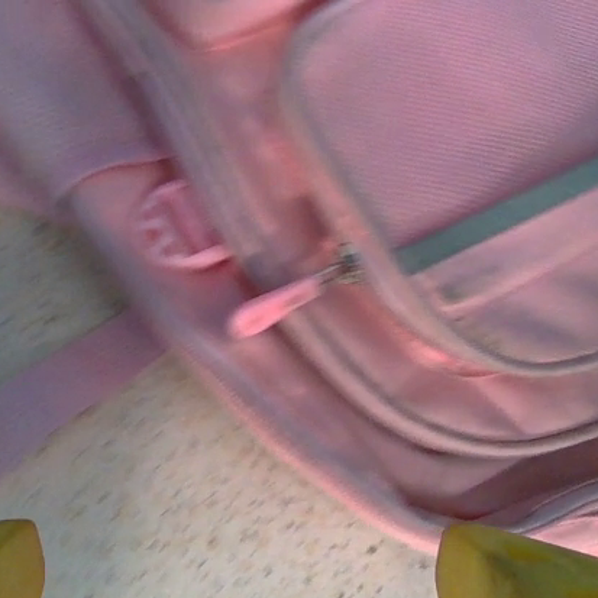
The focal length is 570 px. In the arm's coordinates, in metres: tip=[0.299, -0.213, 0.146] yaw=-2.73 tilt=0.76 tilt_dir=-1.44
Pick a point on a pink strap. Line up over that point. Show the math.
Pink strap: at (9, 426)
Going straight down, the gripper lands at: (152, 517)
Error right in the picture: about -0.056 m
Error up in the picture: about 0.033 m
Picture right, in the arm's axes = (cos(yaw), sin(yaw)) = (cos(-2.73), sin(-2.73)) = (-0.916, -0.400)
Picture up, in the arm's axes = (-sin(yaw), cos(yaw)) = (0.400, -0.916)
Move = error right * picture right + error up * picture up = -0.056 * (-0.916, -0.400) + 0.033 * (0.400, -0.916) = (0.064, -0.008) m
New position = tip + move = (0.299, -0.213) + (0.064, -0.008) = (0.363, -0.221) m
Length of the move = sqrt(0.064^2 + (-0.008)^2) = 0.064 m
Lined up already (within 0.02 m)? 0.064 >= 0.02, so no
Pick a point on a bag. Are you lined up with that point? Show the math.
Bag: at (398, 217)
Going straight down, the gripper lands at: (152, 517)
Error right in the picture: about 0.065 m
Error up in the picture: about 0.094 m
Picture right, in the arm's axes = (cos(yaw), sin(yaw)) = (cos(-2.73), sin(-2.73)) = (-0.916, -0.400)
Picture up, in the arm's axes = (-sin(yaw), cos(yaw)) = (0.400, -0.916)
Move = error right * picture right + error up * picture up = 0.065 * (-0.916, -0.400) + 0.094 * (0.400, -0.916) = (-0.022, -0.112) m
New position = tip + move = (0.299, -0.213) + (-0.022, -0.112) = (0.277, -0.325) m
Length of the move = sqrt((-0.022)^2 + (-0.112)^2) = 0.114 m
Lined up (within 0.02 m)? 0.114 >= 0.02, so no
